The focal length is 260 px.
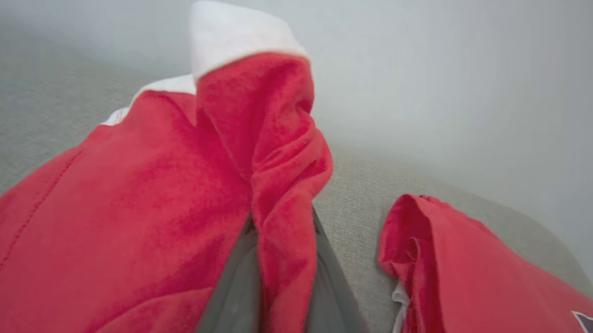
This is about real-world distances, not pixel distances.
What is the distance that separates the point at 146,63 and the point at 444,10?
442mm

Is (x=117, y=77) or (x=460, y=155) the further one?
(x=460, y=155)

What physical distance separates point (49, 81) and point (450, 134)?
1.580 ft

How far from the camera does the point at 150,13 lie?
38.5 cm

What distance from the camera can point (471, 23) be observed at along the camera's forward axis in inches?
11.58

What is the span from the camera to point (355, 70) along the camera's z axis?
1.187 feet

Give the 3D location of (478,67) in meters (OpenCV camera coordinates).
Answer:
(0.219, -0.119, 0.319)

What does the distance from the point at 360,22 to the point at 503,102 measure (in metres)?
0.208

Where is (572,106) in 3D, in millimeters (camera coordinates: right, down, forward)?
(338, -75, 312)

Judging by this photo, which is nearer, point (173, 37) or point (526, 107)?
point (526, 107)

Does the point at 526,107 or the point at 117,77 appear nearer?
the point at 117,77

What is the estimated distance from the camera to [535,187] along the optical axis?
15.44 inches

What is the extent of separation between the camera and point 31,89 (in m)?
0.228

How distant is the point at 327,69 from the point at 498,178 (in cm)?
31.5

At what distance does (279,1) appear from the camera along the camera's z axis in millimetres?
332

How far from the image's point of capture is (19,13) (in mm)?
440

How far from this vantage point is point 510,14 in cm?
27.9

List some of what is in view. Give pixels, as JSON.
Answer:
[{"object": "garment", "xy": [138, 217]}]
